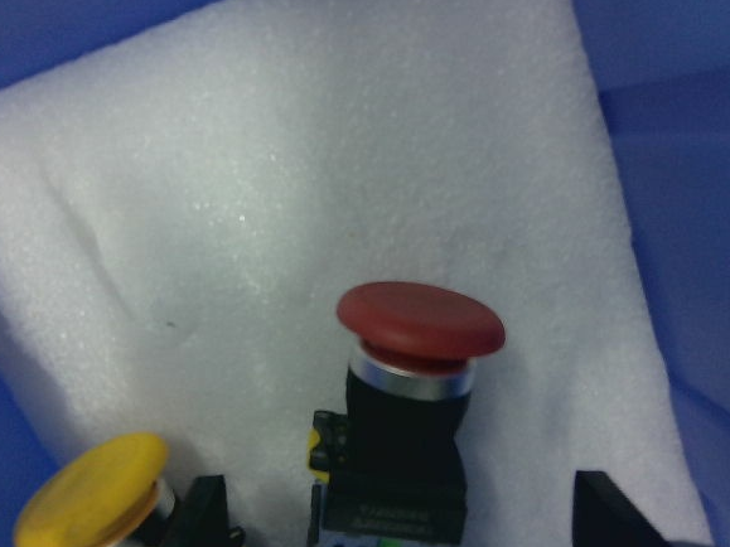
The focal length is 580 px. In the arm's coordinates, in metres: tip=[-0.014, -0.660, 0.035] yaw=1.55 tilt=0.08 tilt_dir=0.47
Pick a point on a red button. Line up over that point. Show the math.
Red button: at (401, 318)
Spot straight below the gripper: (395, 489)
Gap right in the picture ~ -0.001 m
Gap up in the picture ~ 0.054 m
Picture right, in the arm's axes = (cos(yaw), sin(yaw)) = (cos(1.55), sin(1.55)) = (0.021, 1.000)
Picture up, in the arm's axes = (-sin(yaw), cos(yaw)) = (-1.000, 0.021)
Move = gap right * picture right + gap up * picture up = -0.001 * (0.021, 1.000) + 0.054 * (-1.000, 0.021) = (-0.054, 0.000) m
New position = tip + move = (-0.014, -0.660) + (-0.054, 0.000) = (-0.068, -0.660) m
Length of the move = sqrt((-0.054)**2 + 0.000**2) = 0.054 m
Already lined up (within 0.02 m)? 0.054 >= 0.02, so no
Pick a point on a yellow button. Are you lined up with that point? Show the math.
Yellow button: at (96, 494)
Spot straight below the gripper: (395, 489)
Gap right in the picture ~ -0.070 m
Gap up in the picture ~ 0.015 m
Picture right, in the arm's axes = (cos(yaw), sin(yaw)) = (cos(1.55), sin(1.55)) = (0.021, 1.000)
Picture up, in the arm's axes = (-sin(yaw), cos(yaw)) = (-1.000, 0.021)
Move = gap right * picture right + gap up * picture up = -0.070 * (0.021, 1.000) + 0.015 * (-1.000, 0.021) = (-0.016, -0.070) m
New position = tip + move = (-0.014, -0.660) + (-0.016, -0.070) = (-0.030, -0.730) m
Length of the move = sqrt((-0.016)**2 + (-0.070)**2) = 0.072 m
Lined up (within 0.02 m)? 0.072 >= 0.02, so no
